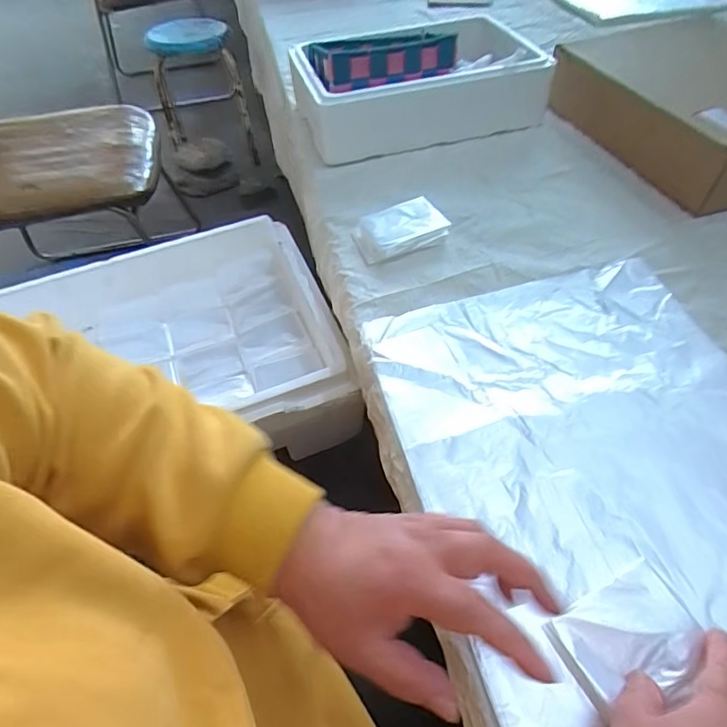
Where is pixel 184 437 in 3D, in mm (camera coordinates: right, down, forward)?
(-107, 44, 300)

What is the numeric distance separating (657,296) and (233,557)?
44.4 centimetres

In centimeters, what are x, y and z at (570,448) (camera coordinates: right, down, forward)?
(16.1, 6.6, 39.1)

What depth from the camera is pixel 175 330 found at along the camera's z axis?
0.669m

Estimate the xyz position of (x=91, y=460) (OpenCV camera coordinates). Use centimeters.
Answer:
(-15.7, 5.6, 29.0)

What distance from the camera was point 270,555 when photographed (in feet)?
0.940

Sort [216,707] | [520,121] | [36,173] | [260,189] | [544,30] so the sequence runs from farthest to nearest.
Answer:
[260,189] → [36,173] → [544,30] → [520,121] → [216,707]

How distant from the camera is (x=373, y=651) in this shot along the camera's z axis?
0.893 ft

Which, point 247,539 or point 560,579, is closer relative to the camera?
point 247,539

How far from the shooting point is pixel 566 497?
0.371 metres

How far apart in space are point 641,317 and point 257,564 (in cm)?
39.9

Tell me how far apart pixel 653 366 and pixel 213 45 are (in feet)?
5.101

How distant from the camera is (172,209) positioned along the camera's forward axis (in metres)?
1.582

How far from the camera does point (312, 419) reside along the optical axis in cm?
55.4

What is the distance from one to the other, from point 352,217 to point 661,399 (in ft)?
1.210

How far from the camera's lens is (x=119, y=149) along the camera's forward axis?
1.089 metres

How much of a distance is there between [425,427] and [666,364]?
220 mm

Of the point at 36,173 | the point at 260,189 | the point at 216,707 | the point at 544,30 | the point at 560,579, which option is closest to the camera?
the point at 216,707

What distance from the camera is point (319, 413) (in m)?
0.549

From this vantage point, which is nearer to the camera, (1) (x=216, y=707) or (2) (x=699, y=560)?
(1) (x=216, y=707)

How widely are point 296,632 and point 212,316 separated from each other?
1.479ft

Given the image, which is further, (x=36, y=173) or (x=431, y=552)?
(x=36, y=173)

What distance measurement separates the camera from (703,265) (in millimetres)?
511
